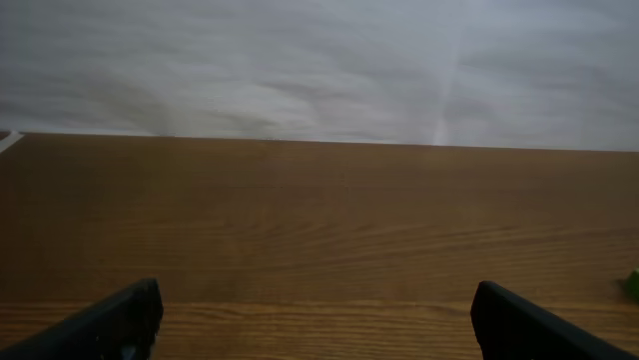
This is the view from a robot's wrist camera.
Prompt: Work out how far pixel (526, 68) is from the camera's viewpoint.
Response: approximately 59.1 cm

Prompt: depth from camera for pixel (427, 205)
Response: approximately 46.5 cm

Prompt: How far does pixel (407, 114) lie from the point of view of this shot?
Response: approximately 63.5 cm

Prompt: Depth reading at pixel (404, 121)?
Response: approximately 64.2 cm

